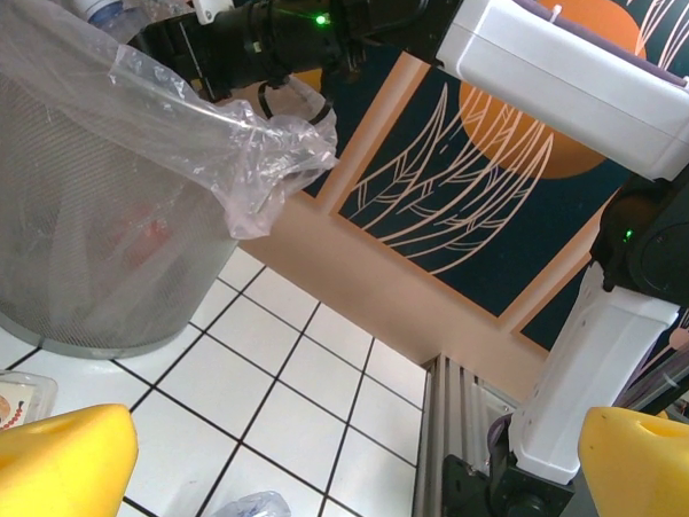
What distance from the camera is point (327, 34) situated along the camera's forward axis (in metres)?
0.323

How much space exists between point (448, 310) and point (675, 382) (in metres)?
0.335

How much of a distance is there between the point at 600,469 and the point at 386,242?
635 mm

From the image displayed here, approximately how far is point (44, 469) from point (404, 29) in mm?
315

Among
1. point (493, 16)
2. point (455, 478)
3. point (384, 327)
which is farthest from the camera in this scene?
point (384, 327)

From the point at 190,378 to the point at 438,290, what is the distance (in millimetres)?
412

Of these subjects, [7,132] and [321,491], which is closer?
[7,132]

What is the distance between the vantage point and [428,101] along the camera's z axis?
2.049 feet

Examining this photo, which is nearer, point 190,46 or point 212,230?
point 190,46

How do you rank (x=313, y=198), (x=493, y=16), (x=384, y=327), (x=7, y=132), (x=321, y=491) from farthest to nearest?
(x=384, y=327) > (x=313, y=198) > (x=321, y=491) > (x=7, y=132) > (x=493, y=16)

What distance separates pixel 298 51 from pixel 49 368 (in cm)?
34.4

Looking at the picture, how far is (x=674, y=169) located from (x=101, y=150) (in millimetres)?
388

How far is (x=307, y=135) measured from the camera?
1.113 ft

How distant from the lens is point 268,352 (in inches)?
22.00

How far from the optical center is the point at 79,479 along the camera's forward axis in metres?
0.077

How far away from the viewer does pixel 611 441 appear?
0.083 meters

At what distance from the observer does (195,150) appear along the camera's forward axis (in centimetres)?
29.6

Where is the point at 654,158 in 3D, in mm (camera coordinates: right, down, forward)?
(212, -68, 305)

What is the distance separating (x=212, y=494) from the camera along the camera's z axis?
38.9 cm

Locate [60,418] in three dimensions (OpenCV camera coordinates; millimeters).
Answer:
(-53, 30, 84)

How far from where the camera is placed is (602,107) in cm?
29.9

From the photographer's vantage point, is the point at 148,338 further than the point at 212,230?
Yes

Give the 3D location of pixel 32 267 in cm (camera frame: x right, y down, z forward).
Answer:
(-25.2, 0.7, 36.7)
